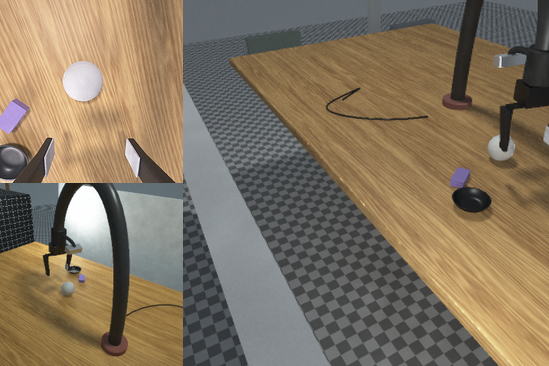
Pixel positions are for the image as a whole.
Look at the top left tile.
Q: Give me the range from the camera to the block at (x=12, y=116). Answer in centimetres.
A: 20.4 cm
Q: Pixel (x=53, y=172) vs the ball at (x=82, y=80): is the first one nearer the camera? Write 1 for yes and 0 for no.
A: 0
Q: Pixel (x=162, y=111) vs pixel (x=96, y=77), which is nearer the lens?
A: Pixel (x=96, y=77)
Q: i need the depth for the bowl at (x=6, y=162)
Answer in centimetres.
A: 23.4 cm
Q: From this vantage point, how far off is pixel (x=7, y=176)? Answer in centimetres.
A: 22.8 cm
Q: Work out how far pixel (x=46, y=35) is from the camera's viewpoint. Answer in centimetres.
A: 19.8 cm
Q: Guess how far pixel (x=61, y=60) is from the lens. Answer in centimetres.
A: 20.9 cm
Q: Range to pixel (x=169, y=33)? Answer in centimetres.
A: 22.0 cm
